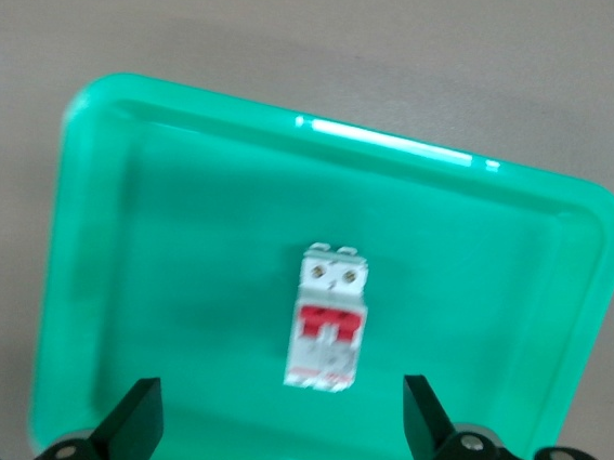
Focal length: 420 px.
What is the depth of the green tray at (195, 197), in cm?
25.5
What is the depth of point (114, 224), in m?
0.27
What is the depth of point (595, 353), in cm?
27.8
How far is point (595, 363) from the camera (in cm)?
28.0
